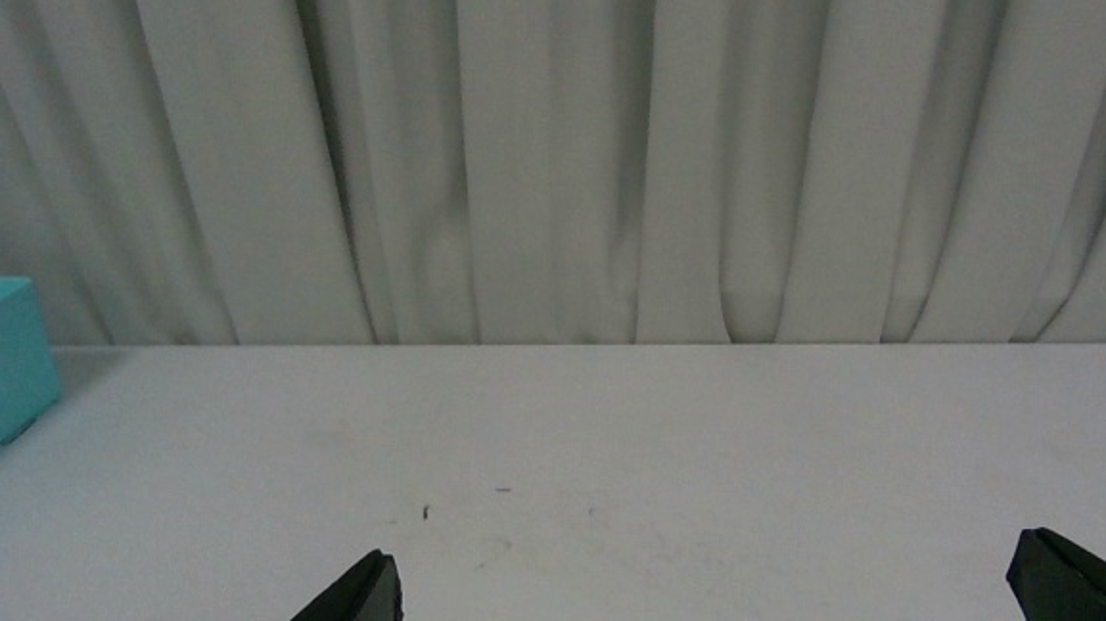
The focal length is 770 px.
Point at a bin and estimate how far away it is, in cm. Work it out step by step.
Position in the image: (22, 357)
Endpoints: (29, 280), (29, 424)
Size in pixels = 424 - 280 = 144 px
Real size ≈ 11.1 cm
Depth = focal length * real size / size in pixels = 770 * 11.1 / 144 = 59.4 cm
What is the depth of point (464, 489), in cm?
52.0
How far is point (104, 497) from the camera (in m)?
0.512
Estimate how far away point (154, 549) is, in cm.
47.2
